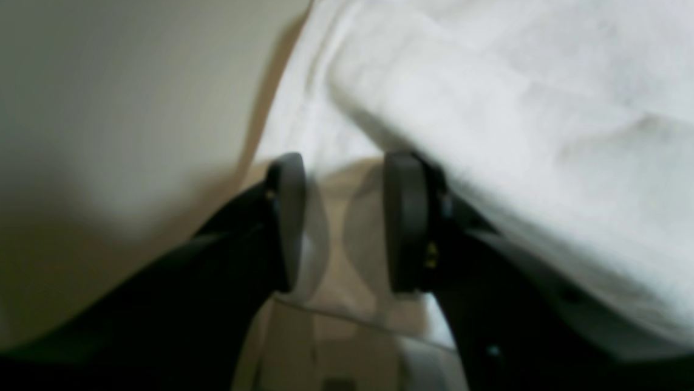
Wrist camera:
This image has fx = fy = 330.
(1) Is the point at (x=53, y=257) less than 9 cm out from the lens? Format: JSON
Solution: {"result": false}
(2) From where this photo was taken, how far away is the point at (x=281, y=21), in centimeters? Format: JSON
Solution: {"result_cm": 15}
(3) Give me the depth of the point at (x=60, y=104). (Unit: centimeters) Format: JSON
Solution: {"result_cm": 15}
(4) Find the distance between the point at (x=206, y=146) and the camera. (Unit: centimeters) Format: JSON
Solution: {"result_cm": 14}
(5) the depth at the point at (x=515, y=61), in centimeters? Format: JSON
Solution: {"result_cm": 14}
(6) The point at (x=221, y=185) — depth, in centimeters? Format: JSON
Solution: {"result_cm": 14}
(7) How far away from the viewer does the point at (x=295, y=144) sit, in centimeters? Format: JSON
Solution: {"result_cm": 13}
